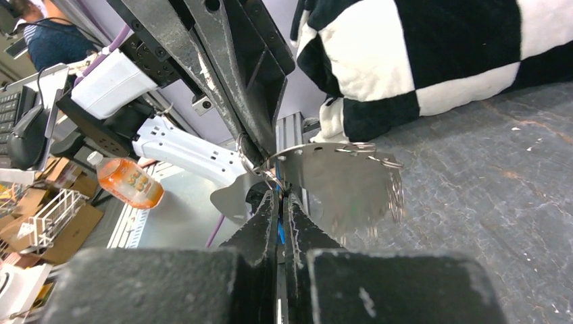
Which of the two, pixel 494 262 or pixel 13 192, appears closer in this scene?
pixel 494 262

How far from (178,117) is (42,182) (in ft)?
8.265

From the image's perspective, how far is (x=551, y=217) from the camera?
15.36 inches

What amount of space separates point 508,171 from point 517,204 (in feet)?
0.199

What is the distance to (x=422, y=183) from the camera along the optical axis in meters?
0.503

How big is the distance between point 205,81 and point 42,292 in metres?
0.967

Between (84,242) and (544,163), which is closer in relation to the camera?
(544,163)

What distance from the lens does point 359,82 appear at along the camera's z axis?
1.671 feet

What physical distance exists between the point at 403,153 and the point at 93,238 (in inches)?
101.24

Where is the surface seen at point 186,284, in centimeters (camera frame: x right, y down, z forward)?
(-1.0, 1.3, 3.1)

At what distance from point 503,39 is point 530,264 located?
313 mm

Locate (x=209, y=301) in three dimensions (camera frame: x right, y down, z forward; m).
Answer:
(-0.008, 0.014, 0.030)

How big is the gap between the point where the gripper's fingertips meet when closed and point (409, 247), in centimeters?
37.1

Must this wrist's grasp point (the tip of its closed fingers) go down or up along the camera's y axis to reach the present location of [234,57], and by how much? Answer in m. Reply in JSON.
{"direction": "up", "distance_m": 0.068}

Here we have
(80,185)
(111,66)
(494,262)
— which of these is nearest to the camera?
(111,66)

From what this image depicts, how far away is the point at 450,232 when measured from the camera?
1.425ft

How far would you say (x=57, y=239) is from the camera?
2201 mm

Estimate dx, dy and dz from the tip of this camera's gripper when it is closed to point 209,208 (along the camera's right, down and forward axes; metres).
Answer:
(-0.180, 0.092, 0.554)

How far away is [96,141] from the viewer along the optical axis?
458mm

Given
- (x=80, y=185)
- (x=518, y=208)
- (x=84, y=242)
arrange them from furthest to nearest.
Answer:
(x=80, y=185)
(x=84, y=242)
(x=518, y=208)

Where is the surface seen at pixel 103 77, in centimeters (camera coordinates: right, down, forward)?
(-22.1, -10.3, 35.2)

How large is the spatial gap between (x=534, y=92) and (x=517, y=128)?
91 millimetres

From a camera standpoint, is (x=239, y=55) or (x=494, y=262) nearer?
(x=239, y=55)

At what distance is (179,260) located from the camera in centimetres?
3.3

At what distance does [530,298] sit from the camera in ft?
1.143

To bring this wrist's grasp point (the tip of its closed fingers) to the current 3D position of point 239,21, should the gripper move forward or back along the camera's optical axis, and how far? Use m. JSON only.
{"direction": "forward", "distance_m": 0.019}

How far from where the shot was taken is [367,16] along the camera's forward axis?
45.4 centimetres
